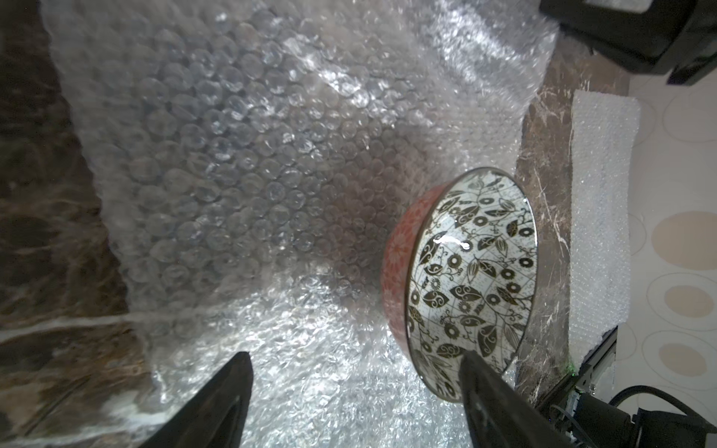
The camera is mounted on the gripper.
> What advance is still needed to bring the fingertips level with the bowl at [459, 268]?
9.2 cm.
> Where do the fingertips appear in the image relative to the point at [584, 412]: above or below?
Above.
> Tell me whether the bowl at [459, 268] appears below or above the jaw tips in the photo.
Above.
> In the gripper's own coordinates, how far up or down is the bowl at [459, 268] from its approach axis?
2.5 cm down.
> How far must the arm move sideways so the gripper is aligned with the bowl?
7.9 cm right.
